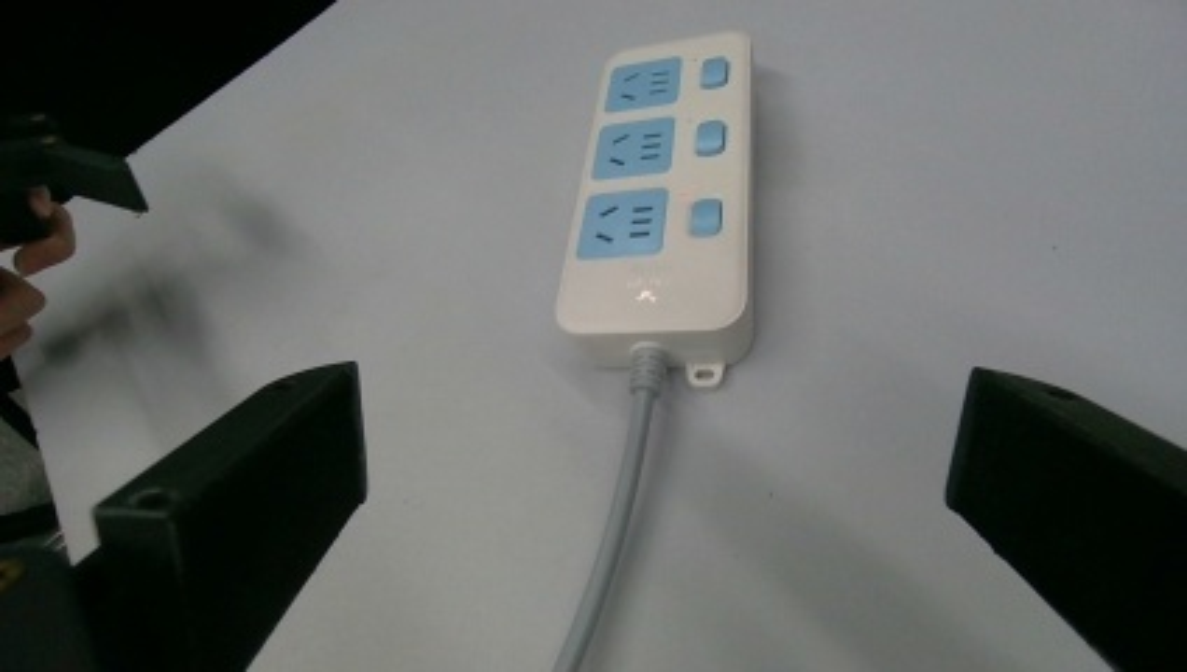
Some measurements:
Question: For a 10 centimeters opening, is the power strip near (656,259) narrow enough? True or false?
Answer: True.

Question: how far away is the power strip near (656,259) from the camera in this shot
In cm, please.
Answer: Close to 22.8 centimeters.

